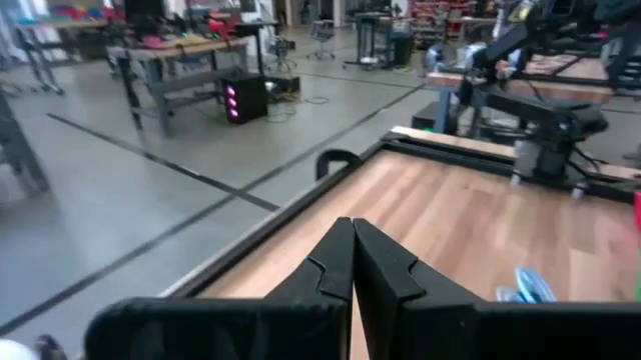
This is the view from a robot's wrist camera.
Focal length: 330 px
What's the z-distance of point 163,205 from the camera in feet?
8.0
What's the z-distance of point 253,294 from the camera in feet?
1.5
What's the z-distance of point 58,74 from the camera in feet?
17.0
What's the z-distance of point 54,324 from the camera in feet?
5.0
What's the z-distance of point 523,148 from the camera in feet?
2.5
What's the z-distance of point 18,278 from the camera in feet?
6.0
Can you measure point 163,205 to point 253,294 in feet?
7.5
